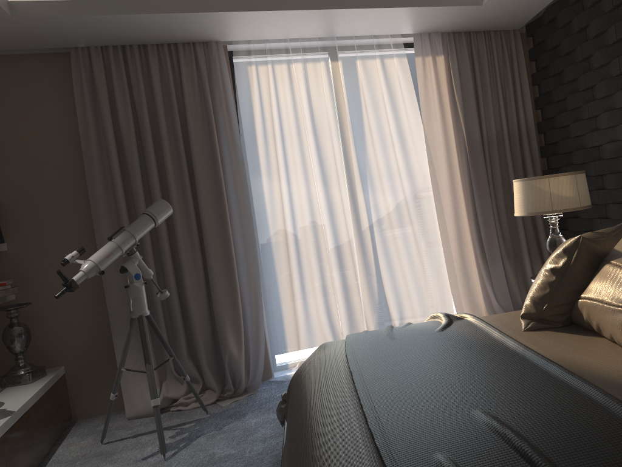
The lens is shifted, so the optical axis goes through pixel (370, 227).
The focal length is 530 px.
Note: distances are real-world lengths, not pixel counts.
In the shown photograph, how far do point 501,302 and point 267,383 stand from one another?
1946 mm

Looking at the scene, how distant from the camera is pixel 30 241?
11.8ft

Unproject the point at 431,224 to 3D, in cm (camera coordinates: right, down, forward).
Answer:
(50, -3, 433)

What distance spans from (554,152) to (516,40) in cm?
105

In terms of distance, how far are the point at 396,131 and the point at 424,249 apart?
3.21 ft

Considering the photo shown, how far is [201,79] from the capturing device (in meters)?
3.78

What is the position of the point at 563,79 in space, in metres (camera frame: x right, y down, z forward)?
(1.44, -1.10, 3.96)

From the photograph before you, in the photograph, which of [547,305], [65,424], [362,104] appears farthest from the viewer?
[362,104]

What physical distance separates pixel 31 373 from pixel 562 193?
3391 mm

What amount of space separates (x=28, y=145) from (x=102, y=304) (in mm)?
1173

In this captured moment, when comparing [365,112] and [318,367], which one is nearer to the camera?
[318,367]

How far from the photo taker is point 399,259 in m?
4.26

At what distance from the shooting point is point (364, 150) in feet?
13.7

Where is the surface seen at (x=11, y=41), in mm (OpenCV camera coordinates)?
(-2234, -1162, 3331)

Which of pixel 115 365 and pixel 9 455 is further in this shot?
pixel 115 365

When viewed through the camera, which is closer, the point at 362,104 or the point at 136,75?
the point at 136,75

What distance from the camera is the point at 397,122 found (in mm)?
4264

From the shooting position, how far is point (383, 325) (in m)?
4.20

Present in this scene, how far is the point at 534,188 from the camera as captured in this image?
3186 millimetres

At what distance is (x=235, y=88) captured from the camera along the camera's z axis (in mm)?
3887

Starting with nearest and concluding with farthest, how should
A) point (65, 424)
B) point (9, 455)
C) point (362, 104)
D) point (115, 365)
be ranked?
point (9, 455) → point (65, 424) → point (115, 365) → point (362, 104)

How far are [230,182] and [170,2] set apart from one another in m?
1.21

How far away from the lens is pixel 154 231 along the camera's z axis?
12.2 feet
